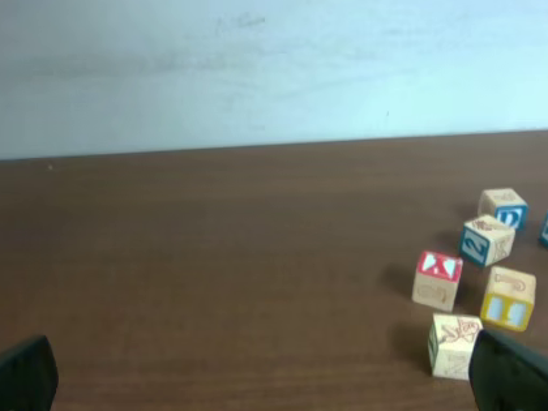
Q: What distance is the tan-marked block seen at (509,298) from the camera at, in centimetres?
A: Roughly 30.4 cm from the viewpoint.
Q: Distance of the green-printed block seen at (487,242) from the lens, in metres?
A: Roughly 0.364 m from the viewpoint.
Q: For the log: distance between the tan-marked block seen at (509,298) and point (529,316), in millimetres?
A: About 20 mm.
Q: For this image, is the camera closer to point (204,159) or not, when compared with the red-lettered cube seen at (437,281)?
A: no
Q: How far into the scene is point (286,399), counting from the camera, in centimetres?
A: 27.9 cm, roughly.
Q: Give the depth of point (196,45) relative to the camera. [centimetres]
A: Roughly 57.4 cm.
